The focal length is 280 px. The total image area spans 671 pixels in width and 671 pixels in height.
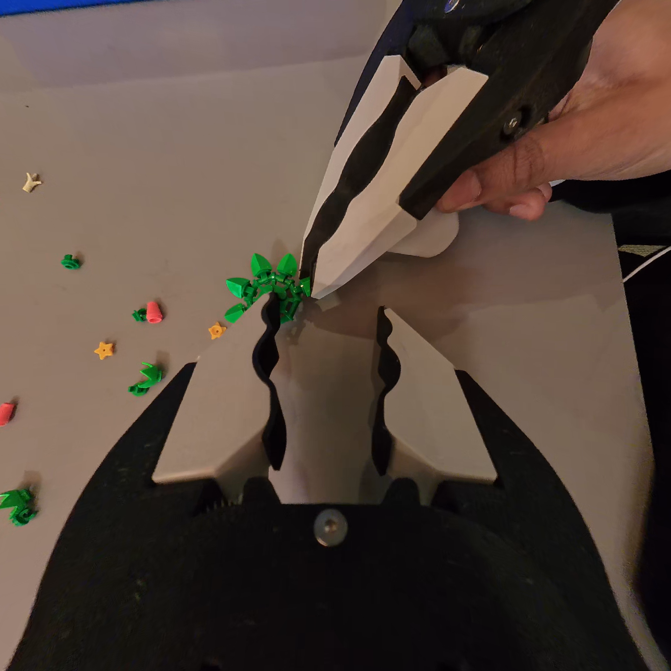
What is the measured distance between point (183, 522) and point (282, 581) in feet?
0.077

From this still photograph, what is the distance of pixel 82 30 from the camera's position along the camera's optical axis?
19.7 cm

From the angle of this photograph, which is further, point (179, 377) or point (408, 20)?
point (408, 20)

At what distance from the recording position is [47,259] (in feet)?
0.568

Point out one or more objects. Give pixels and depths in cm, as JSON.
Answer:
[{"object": "pink cone", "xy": [154, 312], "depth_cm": 16.1}, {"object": "grey table", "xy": [181, 145], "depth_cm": 18.4}, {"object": "green leafy lego assembly", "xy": [267, 285], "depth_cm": 15.0}]

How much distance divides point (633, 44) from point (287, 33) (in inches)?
7.87

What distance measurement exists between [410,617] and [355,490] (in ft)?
0.393

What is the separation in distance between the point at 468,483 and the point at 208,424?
0.209 feet

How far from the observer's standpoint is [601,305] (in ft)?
0.541

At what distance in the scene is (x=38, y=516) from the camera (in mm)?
152

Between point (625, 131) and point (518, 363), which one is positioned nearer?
point (625, 131)

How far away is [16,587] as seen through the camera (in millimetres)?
147

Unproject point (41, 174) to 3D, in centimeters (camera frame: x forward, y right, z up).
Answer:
(18.1, -19.0, 10.3)

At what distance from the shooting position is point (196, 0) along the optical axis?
199mm

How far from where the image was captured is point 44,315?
0.168m

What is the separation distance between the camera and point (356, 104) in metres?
0.128

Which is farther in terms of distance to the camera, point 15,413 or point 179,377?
point 15,413

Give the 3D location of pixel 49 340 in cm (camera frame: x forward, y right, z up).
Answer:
(16.6, -16.9, -0.3)
